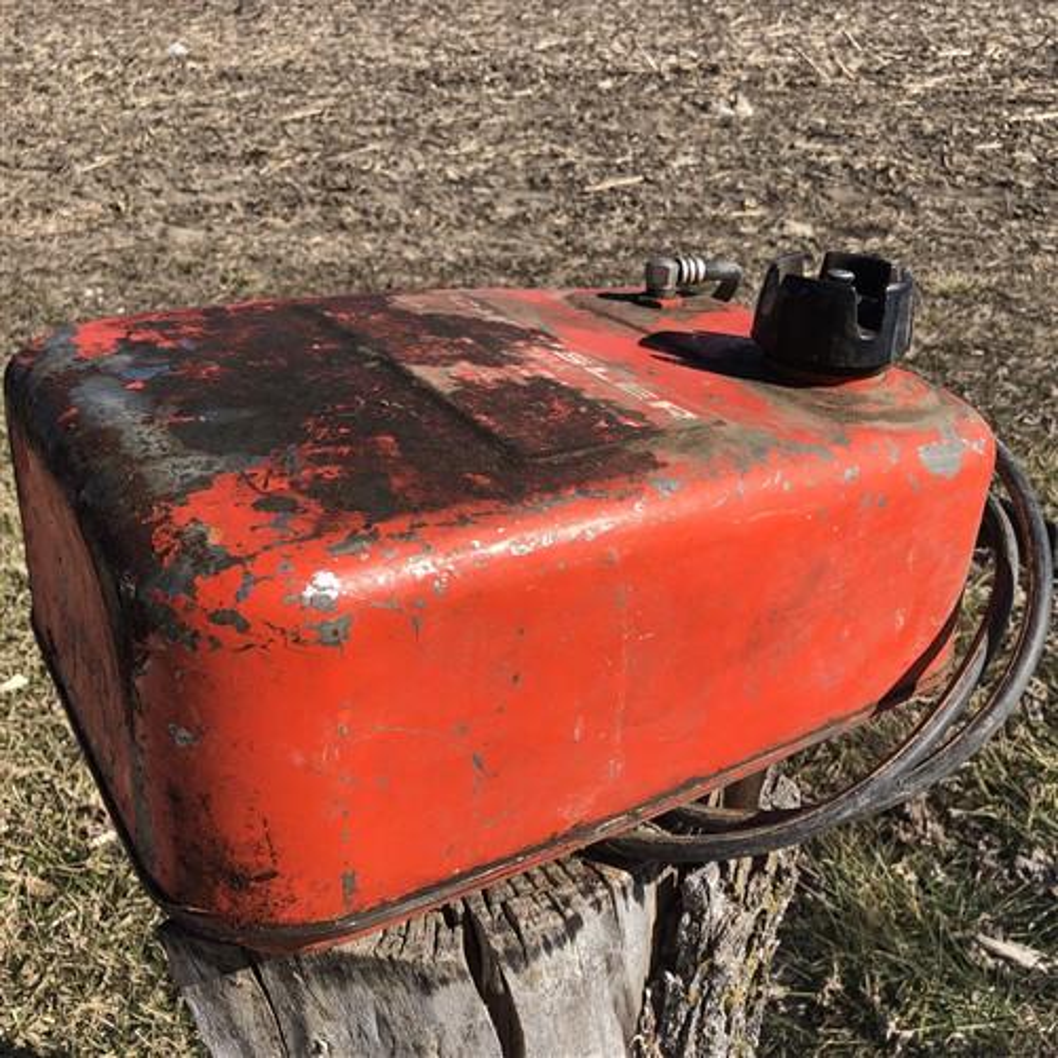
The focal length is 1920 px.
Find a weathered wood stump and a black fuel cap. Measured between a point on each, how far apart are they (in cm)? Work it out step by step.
Weathered wood stump: pixel (516, 972), depth ≈ 97.8 cm
Black fuel cap: pixel (835, 313), depth ≈ 95.6 cm
Gap in the image plane ≈ 37.0 cm
Depth gap = 97.8 - 95.6 = 2.2 cm
Straight-line distance = √(gap in the image plane² + depth gap²) = √(37.0² + 2.2²) = 37.1 cm
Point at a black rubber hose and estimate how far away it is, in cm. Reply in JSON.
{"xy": [928, 735], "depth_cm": 102.4}
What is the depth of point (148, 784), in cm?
84.4
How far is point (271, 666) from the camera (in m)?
0.806
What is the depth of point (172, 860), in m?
0.856
